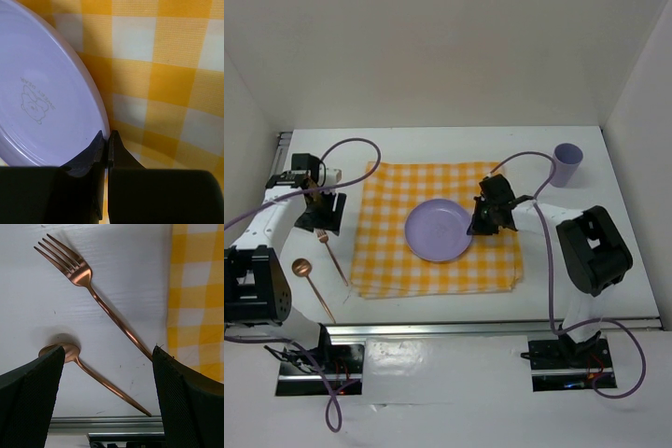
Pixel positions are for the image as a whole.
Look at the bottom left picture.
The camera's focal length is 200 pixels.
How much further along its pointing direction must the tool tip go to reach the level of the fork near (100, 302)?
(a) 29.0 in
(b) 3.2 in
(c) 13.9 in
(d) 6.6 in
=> b
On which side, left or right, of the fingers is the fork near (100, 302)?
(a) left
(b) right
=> a
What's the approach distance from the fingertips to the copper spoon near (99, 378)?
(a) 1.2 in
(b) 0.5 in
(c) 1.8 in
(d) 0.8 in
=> c
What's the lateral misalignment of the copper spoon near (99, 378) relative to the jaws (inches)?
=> left 0.7 in
